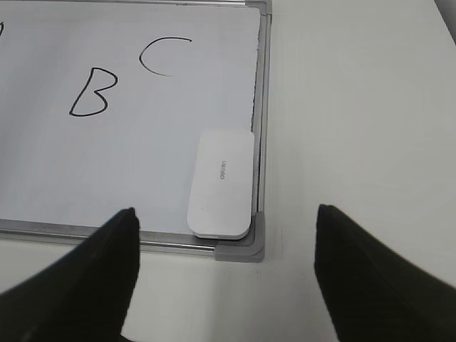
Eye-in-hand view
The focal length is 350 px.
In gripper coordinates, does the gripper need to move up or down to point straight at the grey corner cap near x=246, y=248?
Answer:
down
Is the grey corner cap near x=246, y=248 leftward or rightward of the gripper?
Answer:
right
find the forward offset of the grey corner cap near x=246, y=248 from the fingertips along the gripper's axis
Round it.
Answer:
16 centimetres
